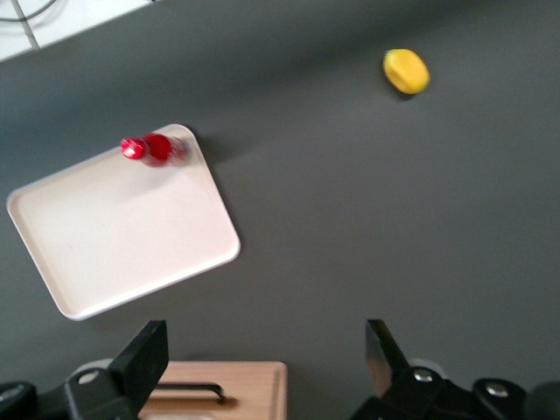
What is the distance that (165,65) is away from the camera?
0.585m

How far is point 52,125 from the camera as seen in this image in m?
0.597

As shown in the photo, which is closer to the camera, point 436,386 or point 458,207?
point 436,386

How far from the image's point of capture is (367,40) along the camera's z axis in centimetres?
58.3

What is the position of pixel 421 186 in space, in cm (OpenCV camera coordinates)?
(25.2, -4.4, 61.8)

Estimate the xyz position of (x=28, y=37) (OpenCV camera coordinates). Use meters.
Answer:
(-0.441, -0.300, 0.578)

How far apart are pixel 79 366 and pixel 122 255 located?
244mm

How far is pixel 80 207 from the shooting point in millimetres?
615

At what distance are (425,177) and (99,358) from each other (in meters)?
0.714

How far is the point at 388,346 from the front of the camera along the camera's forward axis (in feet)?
0.373

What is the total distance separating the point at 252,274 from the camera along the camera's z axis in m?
0.636

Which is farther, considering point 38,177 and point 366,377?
point 366,377

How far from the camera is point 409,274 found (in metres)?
0.639

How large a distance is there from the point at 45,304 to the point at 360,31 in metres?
0.769

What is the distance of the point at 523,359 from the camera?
0.663 m

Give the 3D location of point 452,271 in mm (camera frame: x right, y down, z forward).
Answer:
(322, 117, 640)

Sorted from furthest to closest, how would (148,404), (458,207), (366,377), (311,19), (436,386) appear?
(366,377)
(458,207)
(311,19)
(148,404)
(436,386)

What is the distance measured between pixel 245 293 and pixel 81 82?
479mm

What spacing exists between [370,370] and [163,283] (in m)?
0.572

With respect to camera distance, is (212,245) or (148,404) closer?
(148,404)

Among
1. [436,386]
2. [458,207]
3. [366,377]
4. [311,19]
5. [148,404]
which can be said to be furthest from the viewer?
[366,377]

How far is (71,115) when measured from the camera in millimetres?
595

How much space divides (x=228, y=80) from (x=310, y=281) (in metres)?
0.393
